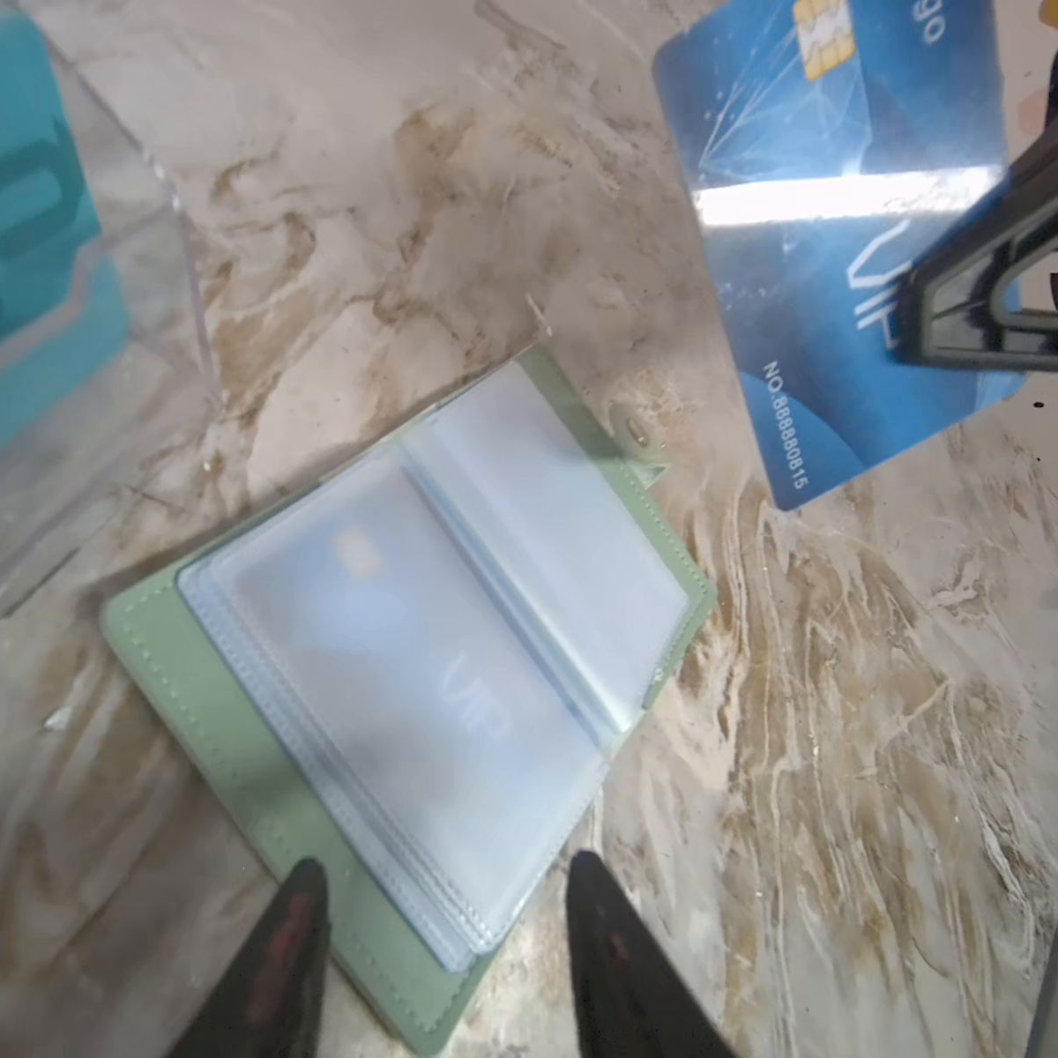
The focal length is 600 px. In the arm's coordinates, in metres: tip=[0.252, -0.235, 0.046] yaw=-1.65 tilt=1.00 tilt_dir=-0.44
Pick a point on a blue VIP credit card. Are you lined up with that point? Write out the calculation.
Blue VIP credit card: at (830, 104)
Spot straight below the gripper: (366, 894)
Gap right in the image ≈ 0.040 m
Gap up in the image ≈ 0.119 m
Image right, in the arm's axes = (cos(yaw), sin(yaw)) = (cos(-1.65), sin(-1.65)) = (-0.079, -0.997)
Image up, in the arm's axes = (-sin(yaw), cos(yaw)) = (0.997, -0.079)
Move = gap right · image right + gap up · image up = 0.040 · (-0.079, -0.997) + 0.119 · (0.997, -0.079) = (0.115, -0.049) m
New position = tip + move = (0.252, -0.235) + (0.115, -0.049) = (0.367, -0.284) m
Length of the move = √(0.115² + (-0.049)²) = 0.125 m
Lined up (within 0.02 m)? 0.125 ≥ 0.02, so no
